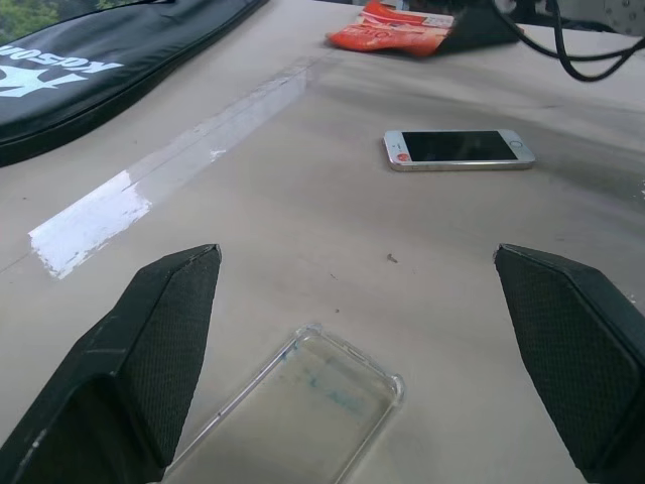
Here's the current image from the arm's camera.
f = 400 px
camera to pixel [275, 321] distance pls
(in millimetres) Depth: 207 millimetres.
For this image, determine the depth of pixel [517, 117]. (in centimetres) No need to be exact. The depth is 38 centimetres.
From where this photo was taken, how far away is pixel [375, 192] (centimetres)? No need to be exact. 29 centimetres, roughly.
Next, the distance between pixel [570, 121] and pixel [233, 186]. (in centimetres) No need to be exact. Looks like 32 centimetres.
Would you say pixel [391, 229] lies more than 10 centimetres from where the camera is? Yep.
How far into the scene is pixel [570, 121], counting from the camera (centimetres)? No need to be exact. Close to 37 centimetres.
